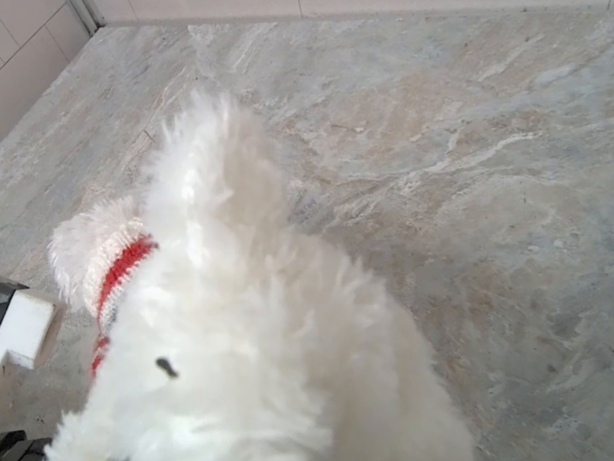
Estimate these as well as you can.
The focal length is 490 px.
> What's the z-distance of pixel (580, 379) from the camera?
About 33.7 centimetres.
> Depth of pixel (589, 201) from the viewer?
About 40.3 centimetres.
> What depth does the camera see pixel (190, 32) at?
About 68.6 centimetres.
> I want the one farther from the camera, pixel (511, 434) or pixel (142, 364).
Pixel (511, 434).
